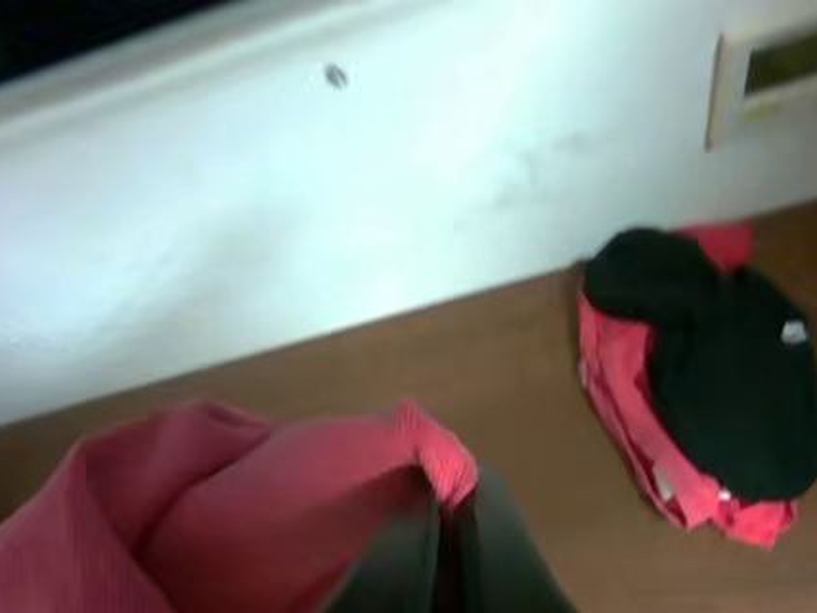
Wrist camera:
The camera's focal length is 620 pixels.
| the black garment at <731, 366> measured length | 33.0 centimetres. |
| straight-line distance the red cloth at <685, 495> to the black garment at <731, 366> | 13.3 centimetres. |
